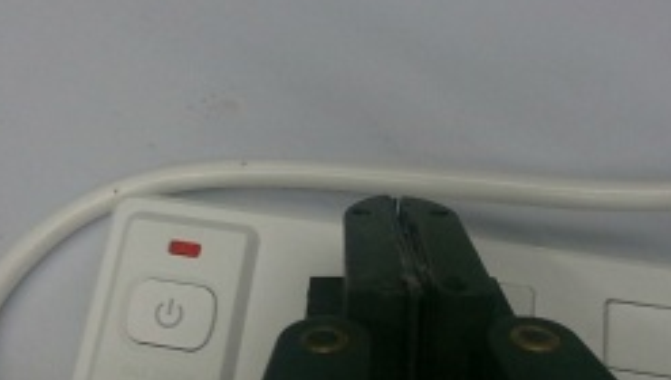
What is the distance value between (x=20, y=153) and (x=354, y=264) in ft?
0.402

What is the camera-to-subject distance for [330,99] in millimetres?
163

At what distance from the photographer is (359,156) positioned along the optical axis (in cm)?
15.8

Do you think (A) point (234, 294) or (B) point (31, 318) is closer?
(A) point (234, 294)

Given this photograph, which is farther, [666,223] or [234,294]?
[666,223]

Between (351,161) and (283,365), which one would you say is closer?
(283,365)

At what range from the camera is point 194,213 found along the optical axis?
0.421 feet

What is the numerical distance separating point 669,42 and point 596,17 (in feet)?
0.069

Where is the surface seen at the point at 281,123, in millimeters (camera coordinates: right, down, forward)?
(-15, -18, 162)

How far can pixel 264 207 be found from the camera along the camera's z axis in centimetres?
15.5

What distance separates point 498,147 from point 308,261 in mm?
64

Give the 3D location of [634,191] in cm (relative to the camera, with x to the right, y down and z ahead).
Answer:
(6.8, 0.0, 13.2)

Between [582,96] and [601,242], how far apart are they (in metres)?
0.041

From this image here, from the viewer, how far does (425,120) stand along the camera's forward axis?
0.160m

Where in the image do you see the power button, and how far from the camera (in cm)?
[167, 318], 12.0 cm

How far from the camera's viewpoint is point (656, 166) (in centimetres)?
15.3

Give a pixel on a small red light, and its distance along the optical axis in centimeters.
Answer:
[183, 248], 12.5 centimeters

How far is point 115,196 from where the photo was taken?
0.494 feet

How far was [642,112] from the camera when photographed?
6.20 inches
